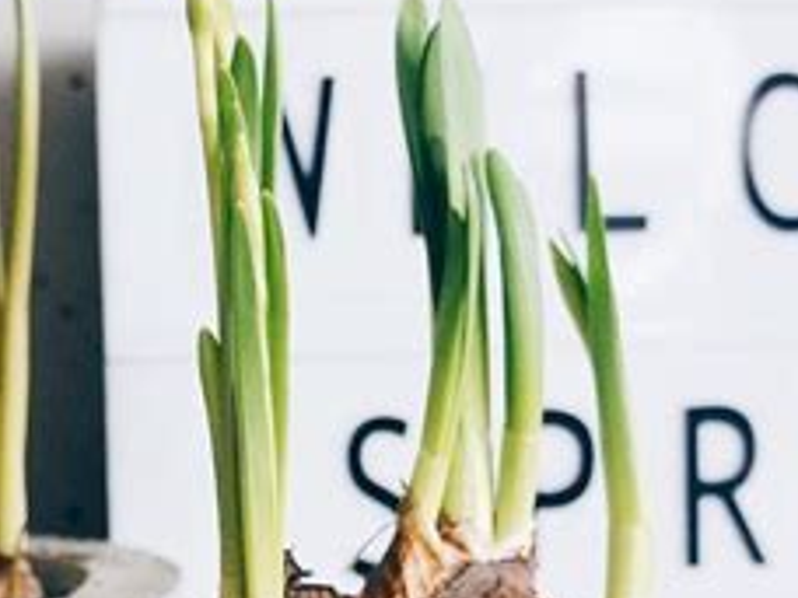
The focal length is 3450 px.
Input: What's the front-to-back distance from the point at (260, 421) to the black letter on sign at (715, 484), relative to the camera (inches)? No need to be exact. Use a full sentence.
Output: The black letter on sign at (715, 484) is more remote from the camera than the point at (260, 421) by 8 inches.
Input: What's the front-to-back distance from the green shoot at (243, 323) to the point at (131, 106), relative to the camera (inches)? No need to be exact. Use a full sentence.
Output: The point at (131, 106) is more remote from the camera than the green shoot at (243, 323) by 8 inches.
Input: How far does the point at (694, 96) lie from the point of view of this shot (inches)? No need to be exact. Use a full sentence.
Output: The point at (694, 96) has a depth from the camera of 30 inches.
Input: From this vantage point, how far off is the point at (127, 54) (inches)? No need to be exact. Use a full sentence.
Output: Measured from the camera, the point at (127, 54) is 30 inches away.
